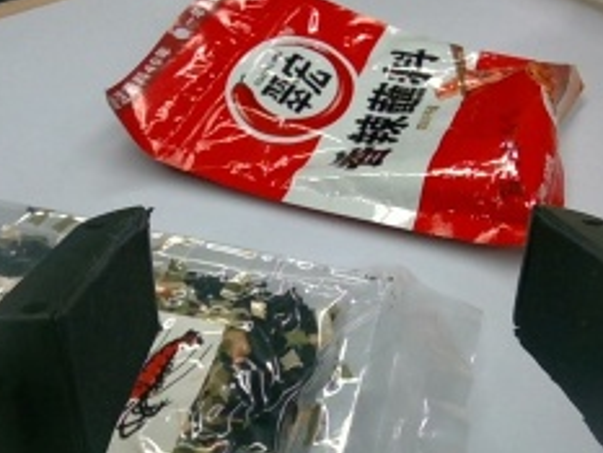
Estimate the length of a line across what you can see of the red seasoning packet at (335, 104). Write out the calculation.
Physical size ≈ 20.8 cm
Edges: (159, 44), (563, 182)
Apparent size = √((563 − 159)² + (182 − 44)²) = 427 px
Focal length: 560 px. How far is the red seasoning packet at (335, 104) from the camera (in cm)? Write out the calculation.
Distance from the camera = focal length × physical size / apparent size = 560 × 20.8 / 427 = 27.3 cm
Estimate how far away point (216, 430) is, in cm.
16.7
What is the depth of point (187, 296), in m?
0.204
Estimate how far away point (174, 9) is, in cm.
38.5
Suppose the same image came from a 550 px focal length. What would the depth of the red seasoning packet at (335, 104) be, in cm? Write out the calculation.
Distance from the camera = focal length × physical size / apparent size = 550 × 20.8 / 427 = 26.8 cm
